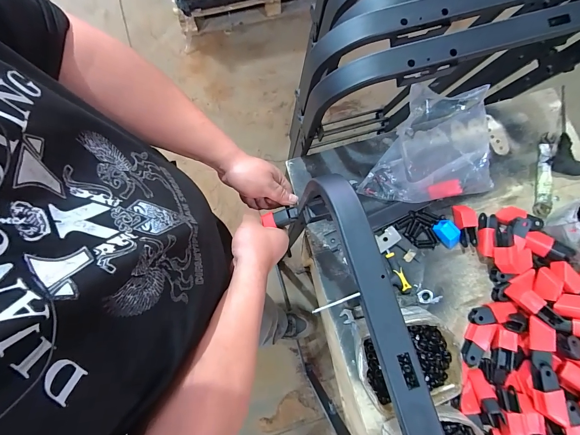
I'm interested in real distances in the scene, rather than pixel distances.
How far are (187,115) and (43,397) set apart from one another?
332 mm

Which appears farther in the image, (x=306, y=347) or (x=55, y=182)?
(x=306, y=347)

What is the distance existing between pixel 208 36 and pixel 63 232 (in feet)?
5.787

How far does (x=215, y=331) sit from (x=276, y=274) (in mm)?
1005

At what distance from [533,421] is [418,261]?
31.3 cm

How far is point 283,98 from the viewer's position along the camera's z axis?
4.989 feet

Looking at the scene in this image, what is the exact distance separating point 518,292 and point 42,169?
2.318 feet

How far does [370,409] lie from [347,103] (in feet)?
4.585

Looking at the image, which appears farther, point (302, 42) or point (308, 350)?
point (302, 42)

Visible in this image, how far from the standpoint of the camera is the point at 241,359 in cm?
31.9

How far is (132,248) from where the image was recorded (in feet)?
0.764

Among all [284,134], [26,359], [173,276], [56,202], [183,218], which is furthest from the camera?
[284,134]

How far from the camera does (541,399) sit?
1.594 ft

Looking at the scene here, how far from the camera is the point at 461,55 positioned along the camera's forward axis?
0.330m

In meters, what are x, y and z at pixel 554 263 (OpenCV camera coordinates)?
(0.502, 0.088, 0.548)

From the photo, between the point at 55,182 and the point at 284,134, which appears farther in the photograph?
the point at 284,134

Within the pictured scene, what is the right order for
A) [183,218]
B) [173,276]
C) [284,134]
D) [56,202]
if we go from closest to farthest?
[56,202], [173,276], [183,218], [284,134]

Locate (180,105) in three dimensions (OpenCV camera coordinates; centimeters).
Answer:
(-14.6, -14.9, 38.5)

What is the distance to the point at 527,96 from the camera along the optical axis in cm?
66.5

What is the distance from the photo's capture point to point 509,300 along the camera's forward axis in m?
0.550

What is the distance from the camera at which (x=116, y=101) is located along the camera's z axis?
348 millimetres

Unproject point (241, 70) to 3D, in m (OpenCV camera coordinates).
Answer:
(-0.271, -0.811, 1.591)

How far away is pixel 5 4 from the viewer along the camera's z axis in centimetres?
24.2
